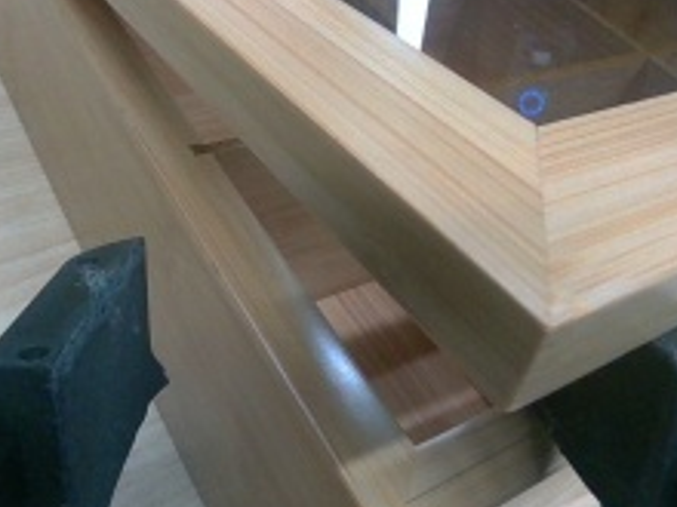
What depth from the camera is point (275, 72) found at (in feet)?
0.256

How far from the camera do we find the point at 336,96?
2.98 inches

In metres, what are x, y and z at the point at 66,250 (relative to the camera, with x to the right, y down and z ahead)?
(-0.081, -0.001, 0.193)

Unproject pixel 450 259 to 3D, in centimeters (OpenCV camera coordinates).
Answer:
(1.0, 0.1, 6.2)

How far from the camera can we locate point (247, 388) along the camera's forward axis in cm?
10.9

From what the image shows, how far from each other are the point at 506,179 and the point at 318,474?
0.051m

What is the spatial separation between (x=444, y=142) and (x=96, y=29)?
99 mm

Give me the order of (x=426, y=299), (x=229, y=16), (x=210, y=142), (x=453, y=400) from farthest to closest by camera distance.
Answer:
(x=453, y=400) → (x=210, y=142) → (x=229, y=16) → (x=426, y=299)

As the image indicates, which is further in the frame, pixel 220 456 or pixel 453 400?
pixel 453 400

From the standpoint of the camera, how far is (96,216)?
16.7 centimetres

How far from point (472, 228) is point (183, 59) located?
0.172ft

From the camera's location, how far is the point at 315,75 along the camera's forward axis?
7.9cm

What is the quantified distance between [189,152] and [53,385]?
0.196 feet

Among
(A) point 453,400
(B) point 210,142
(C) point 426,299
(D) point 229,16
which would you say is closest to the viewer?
(C) point 426,299

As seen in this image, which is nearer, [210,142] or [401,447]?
[401,447]

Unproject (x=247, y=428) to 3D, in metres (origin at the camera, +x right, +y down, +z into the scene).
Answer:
(-0.016, 0.030, 0.114)

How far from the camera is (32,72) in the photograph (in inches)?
7.46

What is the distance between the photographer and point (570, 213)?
2.62 inches

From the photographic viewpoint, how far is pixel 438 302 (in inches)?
2.57

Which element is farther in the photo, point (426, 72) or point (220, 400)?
point (220, 400)

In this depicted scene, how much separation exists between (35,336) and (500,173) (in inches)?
2.06

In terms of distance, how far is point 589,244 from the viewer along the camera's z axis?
6.4 centimetres
